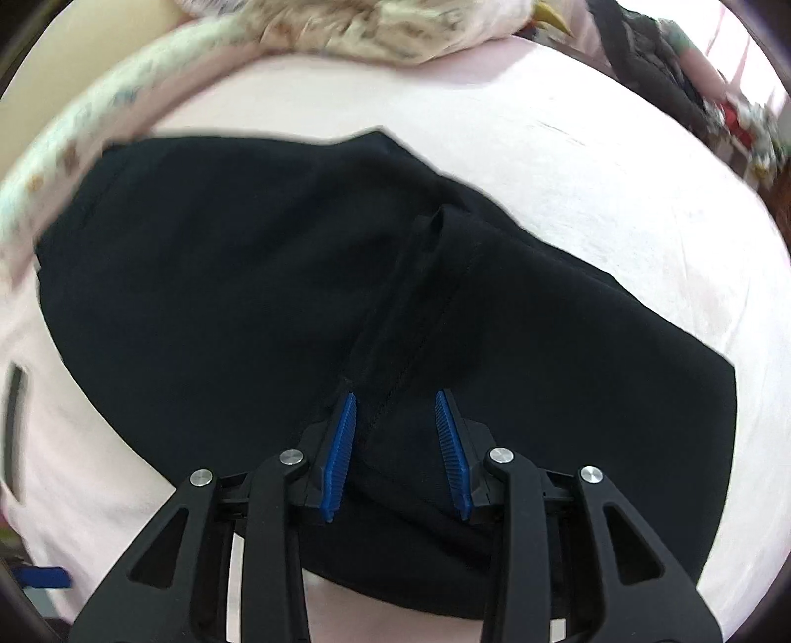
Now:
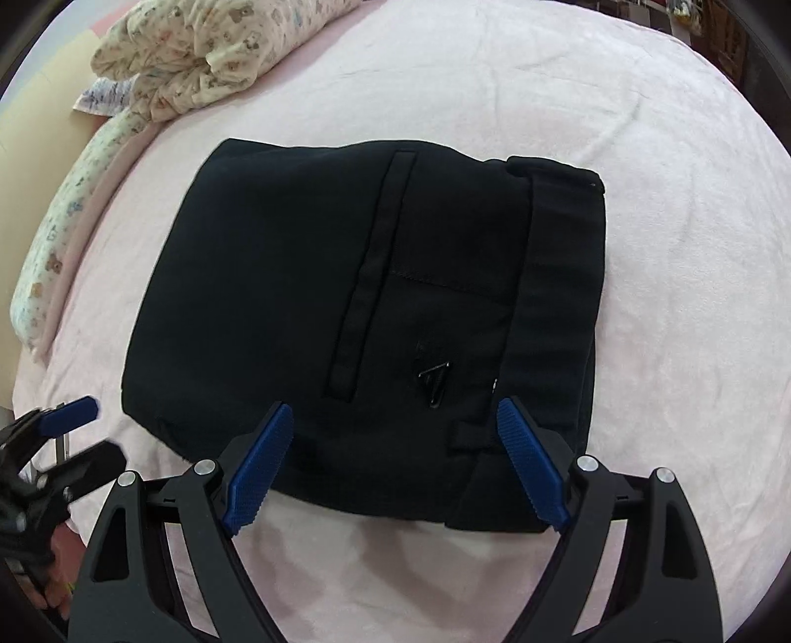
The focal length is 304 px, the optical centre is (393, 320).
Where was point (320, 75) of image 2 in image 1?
[507, 104]
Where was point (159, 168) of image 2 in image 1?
[259, 99]
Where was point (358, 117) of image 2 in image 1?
[580, 197]
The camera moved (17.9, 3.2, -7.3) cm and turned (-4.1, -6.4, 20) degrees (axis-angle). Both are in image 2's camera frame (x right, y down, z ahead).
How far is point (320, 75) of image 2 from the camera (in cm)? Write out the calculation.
Match in image 1: (507, 104)
Lens distortion: too large to triangulate
Depth ≈ 33.6 cm
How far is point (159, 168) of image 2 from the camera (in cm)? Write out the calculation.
Match in image 1: (259, 99)
Lens distortion: too large to triangulate
Depth ≈ 36.2 cm
